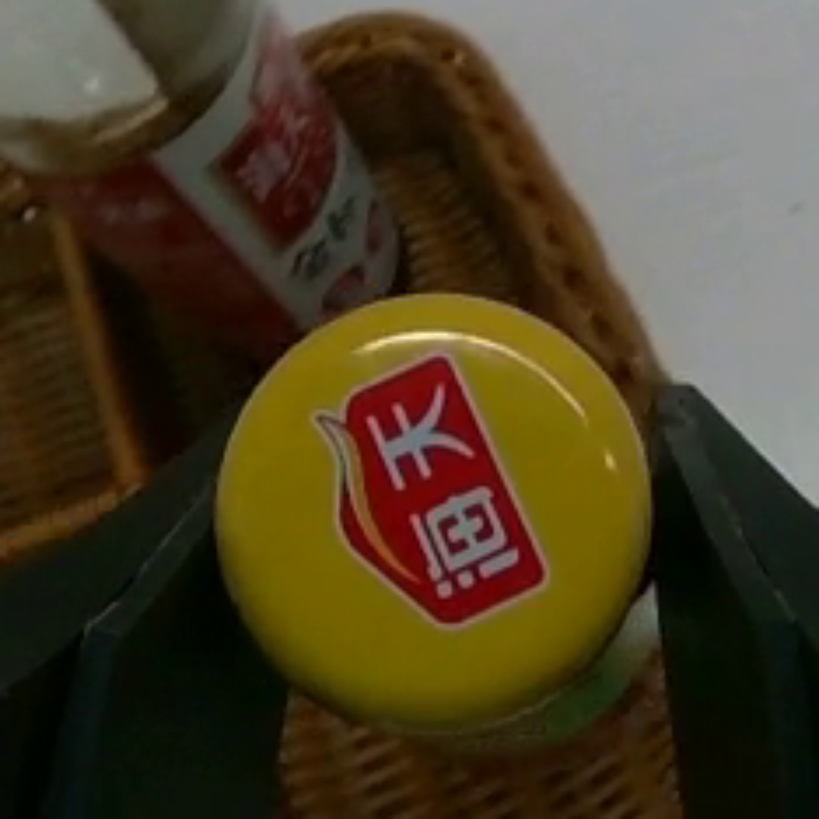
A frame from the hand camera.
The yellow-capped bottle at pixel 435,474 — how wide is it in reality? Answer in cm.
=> Something like 3.2 cm.
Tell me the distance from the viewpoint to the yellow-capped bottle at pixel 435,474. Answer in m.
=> It's 0.101 m away.
